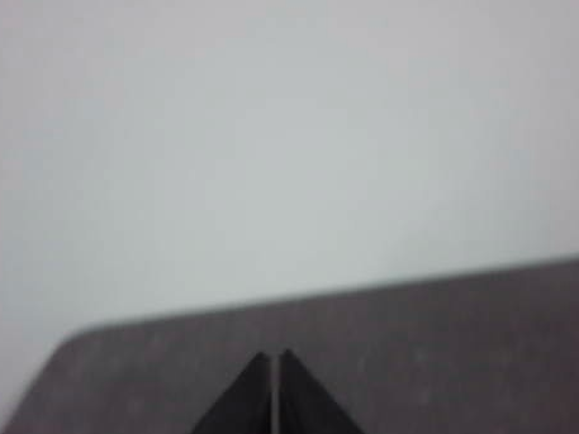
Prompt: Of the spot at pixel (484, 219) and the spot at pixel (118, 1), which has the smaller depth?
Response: spot at pixel (118, 1)

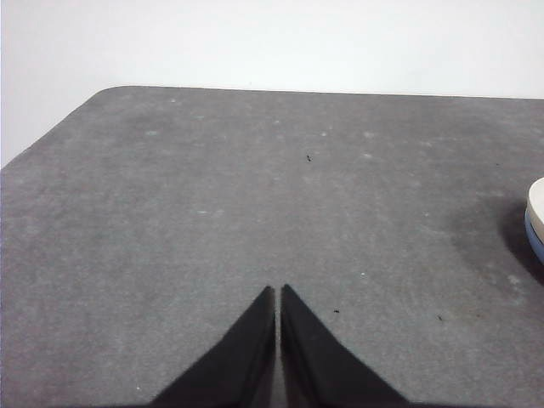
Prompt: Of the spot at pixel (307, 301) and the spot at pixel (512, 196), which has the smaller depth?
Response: spot at pixel (307, 301)

